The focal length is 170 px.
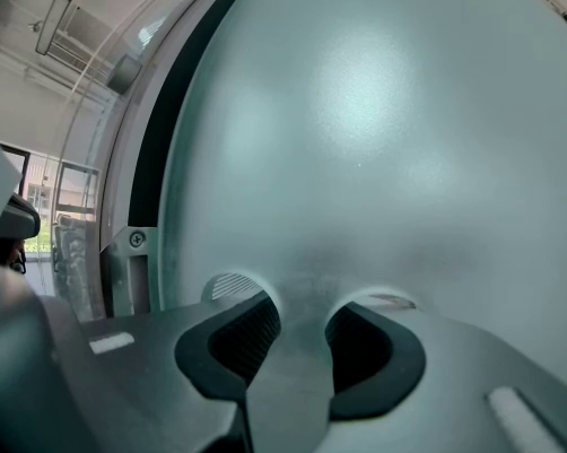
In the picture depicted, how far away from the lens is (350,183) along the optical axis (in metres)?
0.10

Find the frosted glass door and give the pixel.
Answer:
(420, 129)

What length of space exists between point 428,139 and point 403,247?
8.4 centimetres

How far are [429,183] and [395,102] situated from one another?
0.223 ft

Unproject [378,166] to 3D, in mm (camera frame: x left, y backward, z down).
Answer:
(-64, -99, -40)

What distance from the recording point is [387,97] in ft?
0.30

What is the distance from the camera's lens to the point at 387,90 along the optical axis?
9.1 cm

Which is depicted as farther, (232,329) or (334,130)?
(334,130)

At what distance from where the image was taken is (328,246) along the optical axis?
11.1 cm

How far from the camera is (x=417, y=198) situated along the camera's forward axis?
0.307 ft

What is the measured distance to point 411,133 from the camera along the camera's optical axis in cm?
9.3

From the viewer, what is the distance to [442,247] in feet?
0.30

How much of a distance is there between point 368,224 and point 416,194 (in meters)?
0.04

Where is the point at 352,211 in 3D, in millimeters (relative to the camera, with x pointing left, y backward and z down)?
(-46, -106, -9)

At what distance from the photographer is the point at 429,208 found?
91 millimetres
